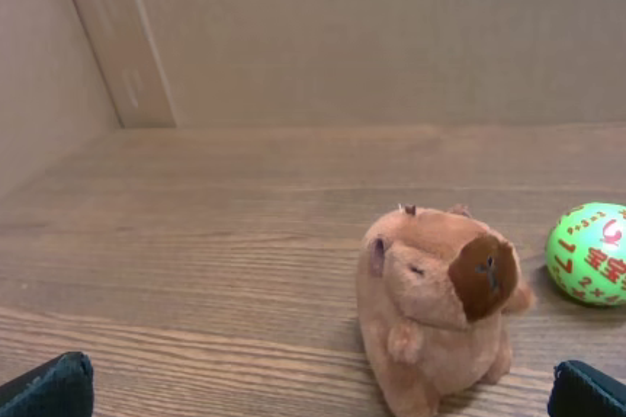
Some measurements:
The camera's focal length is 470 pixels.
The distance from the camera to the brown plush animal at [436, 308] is 21.5 centimeters.
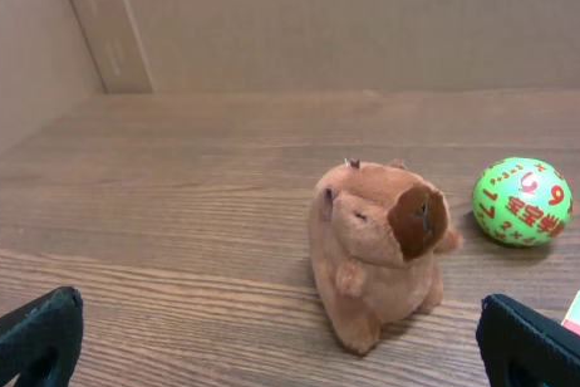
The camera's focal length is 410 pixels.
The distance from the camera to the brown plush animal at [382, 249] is 21.4 centimeters.
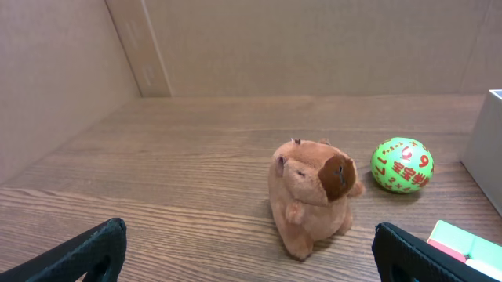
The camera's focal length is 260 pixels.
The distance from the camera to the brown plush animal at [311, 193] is 21.5 centimeters.
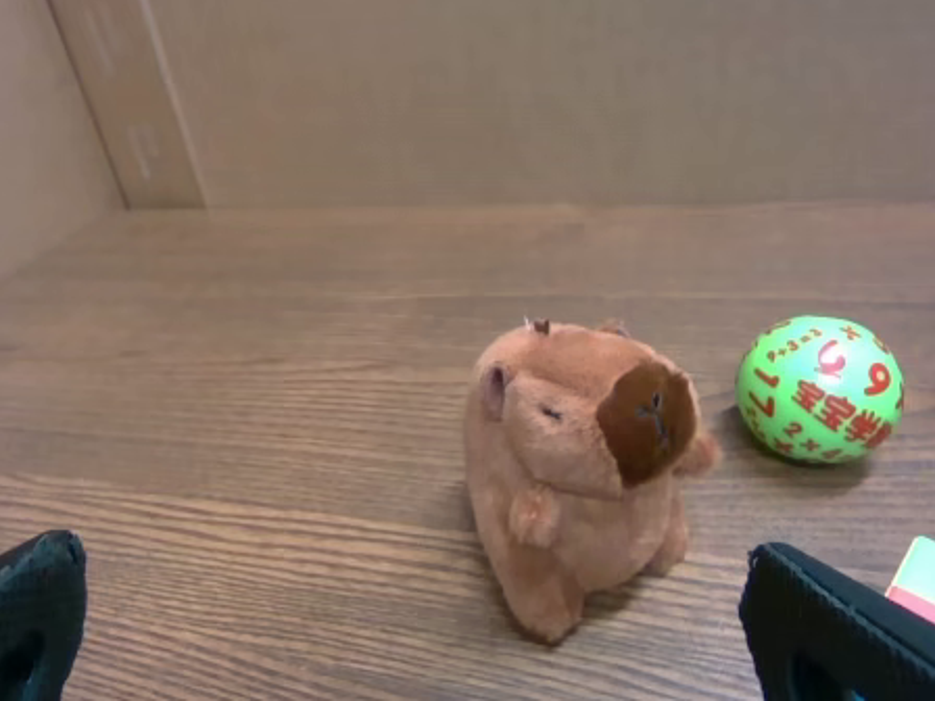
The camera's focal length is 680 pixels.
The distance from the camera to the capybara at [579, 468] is 21.5 centimeters.
